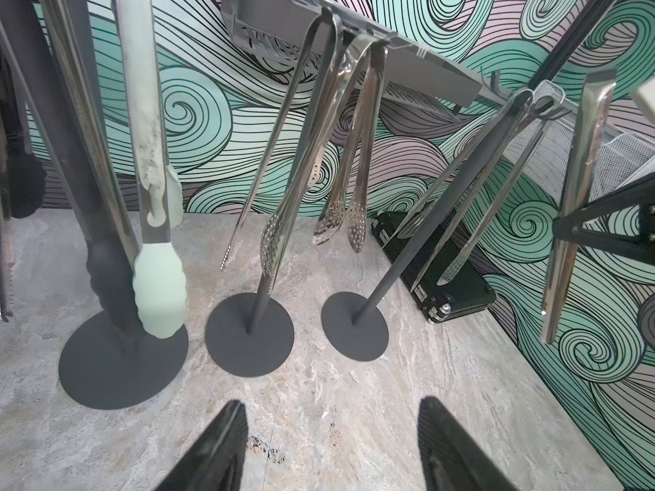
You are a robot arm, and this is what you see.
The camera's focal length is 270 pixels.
* **the spot at (564, 202) depth from viewpoint:** 25.9cm
* **shallower of the spot at (75, 368) and the spot at (581, 423):** the spot at (75, 368)
* **Distance (the spot at (302, 273), the spot at (564, 202)):** 43.6cm
* **farther one between the spot at (302, 273) and the spot at (362, 175):** the spot at (302, 273)
* **estimated depth of the spot at (240, 404):** 8.9cm
